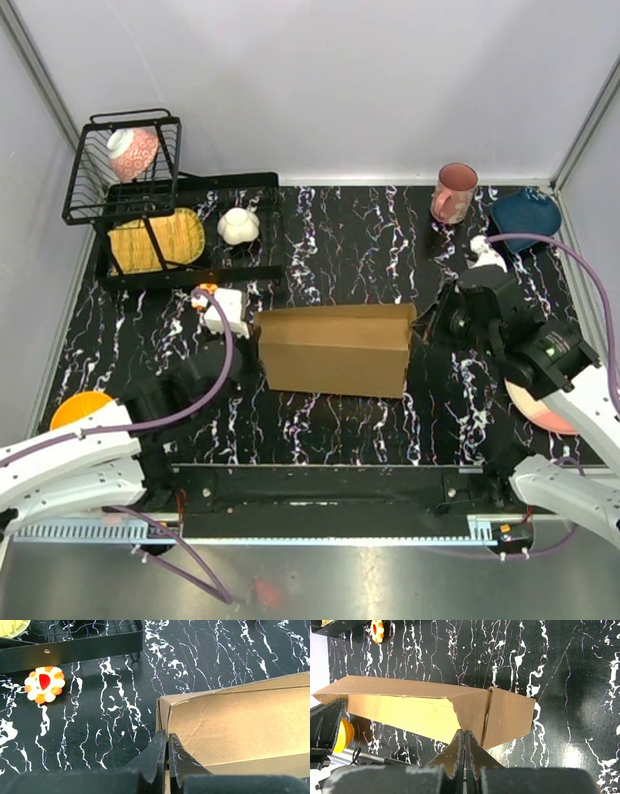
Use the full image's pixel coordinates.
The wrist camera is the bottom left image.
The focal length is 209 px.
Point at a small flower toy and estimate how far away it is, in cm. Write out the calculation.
Location: (44, 682)
Edges: (25, 688), (65, 681)
Span in pixels = √((65 - 25)² + (688 - 681)²) = 41 px
Real span ≈ 6.3 cm
Depth = focal length · real span / span in pixels = 209 · 6.3 / 41 = 32.1 cm
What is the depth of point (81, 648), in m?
0.33
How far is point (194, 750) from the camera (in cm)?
16.1
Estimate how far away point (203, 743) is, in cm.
16.4
